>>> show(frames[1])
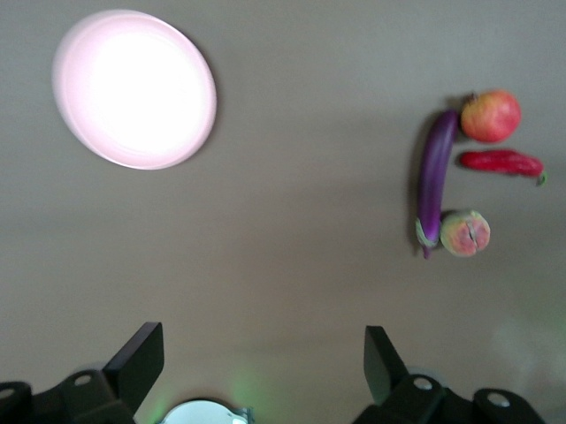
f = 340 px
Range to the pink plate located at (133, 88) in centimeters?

46.8 cm or so.

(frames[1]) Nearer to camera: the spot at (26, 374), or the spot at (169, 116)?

The spot at (169, 116), it seems.

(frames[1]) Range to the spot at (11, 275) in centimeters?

About 53.5 cm.

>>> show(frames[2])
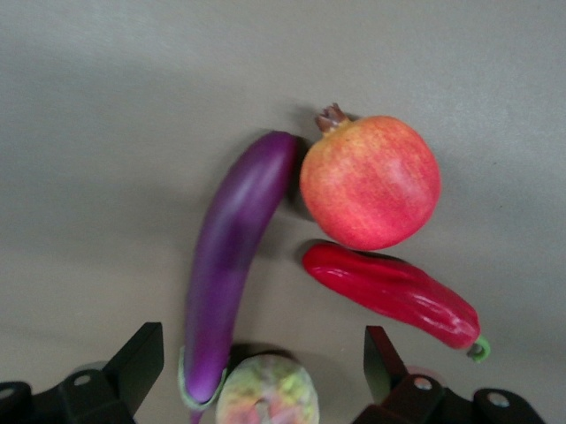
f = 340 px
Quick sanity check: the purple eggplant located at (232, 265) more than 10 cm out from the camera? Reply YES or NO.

YES

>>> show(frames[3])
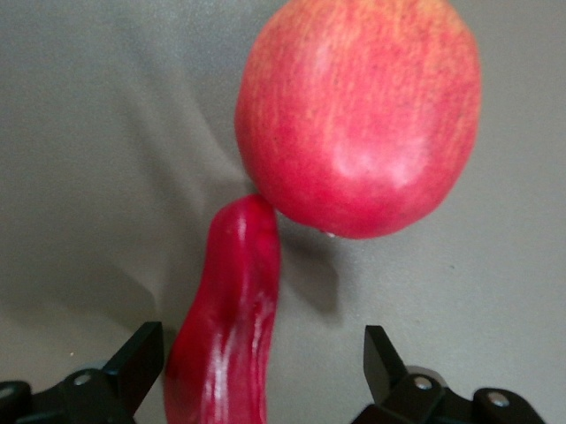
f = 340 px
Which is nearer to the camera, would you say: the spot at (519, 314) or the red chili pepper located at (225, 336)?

The red chili pepper located at (225, 336) is closer to the camera.

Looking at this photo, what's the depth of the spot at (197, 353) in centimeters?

Depth: 13.0 cm.

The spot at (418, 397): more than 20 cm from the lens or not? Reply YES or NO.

NO

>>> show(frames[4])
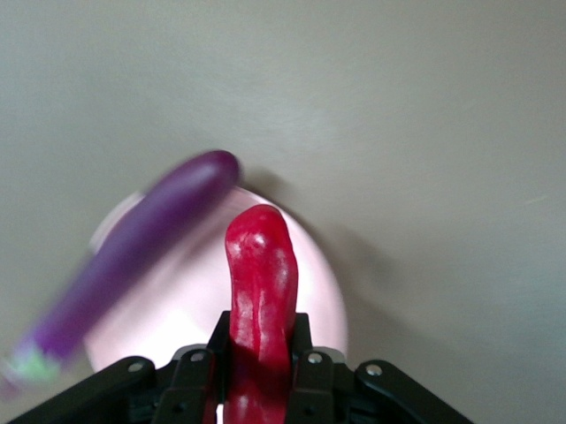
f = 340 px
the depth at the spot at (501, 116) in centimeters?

It's 21.1 cm away.

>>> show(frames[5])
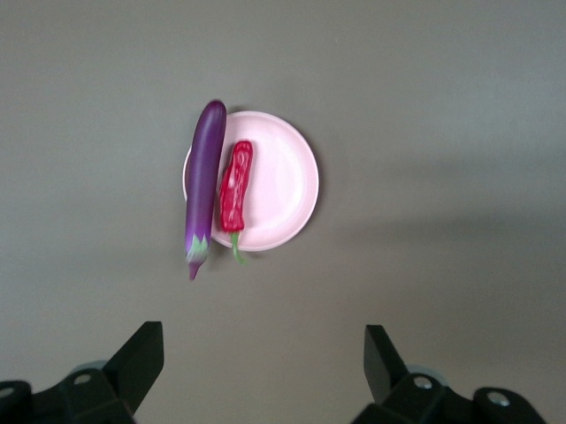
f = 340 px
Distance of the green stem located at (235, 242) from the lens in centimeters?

Approximately 50.4 cm.

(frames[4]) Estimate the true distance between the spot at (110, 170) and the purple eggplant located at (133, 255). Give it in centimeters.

Best guess: 10.8 cm.

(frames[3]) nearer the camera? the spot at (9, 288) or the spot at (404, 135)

The spot at (404, 135), I think.

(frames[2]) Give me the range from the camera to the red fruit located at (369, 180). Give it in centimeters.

That's 17.2 cm.

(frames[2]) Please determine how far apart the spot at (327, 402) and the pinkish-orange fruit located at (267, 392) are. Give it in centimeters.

Straight line: 9.4 cm.

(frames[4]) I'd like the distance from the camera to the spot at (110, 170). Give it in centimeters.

About 27.8 cm.

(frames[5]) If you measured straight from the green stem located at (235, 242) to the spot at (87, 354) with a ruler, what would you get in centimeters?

Just about 35.4 cm.

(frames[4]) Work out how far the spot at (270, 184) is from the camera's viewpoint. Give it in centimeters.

24.8 cm from the camera.

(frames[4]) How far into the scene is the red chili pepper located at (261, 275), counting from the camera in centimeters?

12.7 cm, roughly.

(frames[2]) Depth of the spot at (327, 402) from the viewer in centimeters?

It's 30.3 cm away.

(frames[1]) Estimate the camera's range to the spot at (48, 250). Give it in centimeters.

Somewhere near 53.0 cm.

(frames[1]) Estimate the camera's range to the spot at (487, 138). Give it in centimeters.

Around 50.3 cm.

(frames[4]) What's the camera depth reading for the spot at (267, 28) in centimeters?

It's 24.1 cm away.

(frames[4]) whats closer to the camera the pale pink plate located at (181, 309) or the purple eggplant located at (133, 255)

The purple eggplant.

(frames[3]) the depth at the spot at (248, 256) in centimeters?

I'd estimate 12.7 cm.

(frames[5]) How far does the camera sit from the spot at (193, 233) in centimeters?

The depth is 47.3 cm.

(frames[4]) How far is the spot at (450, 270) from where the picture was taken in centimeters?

The depth is 22.4 cm.

